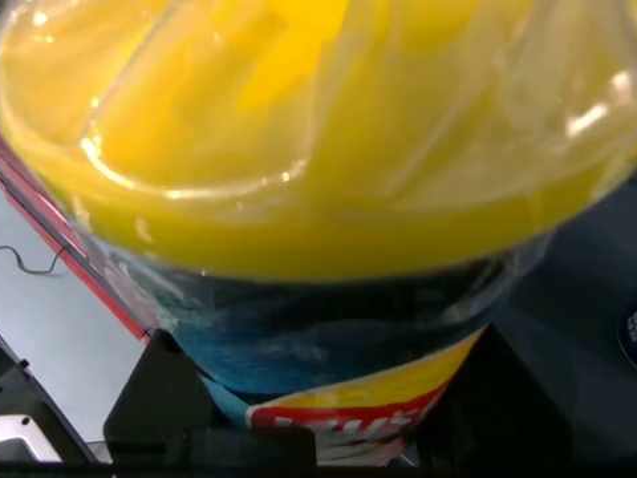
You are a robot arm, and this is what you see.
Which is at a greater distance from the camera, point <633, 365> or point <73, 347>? point <73, 347>
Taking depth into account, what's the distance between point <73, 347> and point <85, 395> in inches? ~5.8 inches
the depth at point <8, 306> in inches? ~49.2 inches
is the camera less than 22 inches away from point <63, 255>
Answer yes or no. no
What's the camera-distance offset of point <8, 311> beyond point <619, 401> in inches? ~38.1 inches
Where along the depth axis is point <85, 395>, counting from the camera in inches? ~44.1 inches
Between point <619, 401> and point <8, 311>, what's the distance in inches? ~58.6 inches
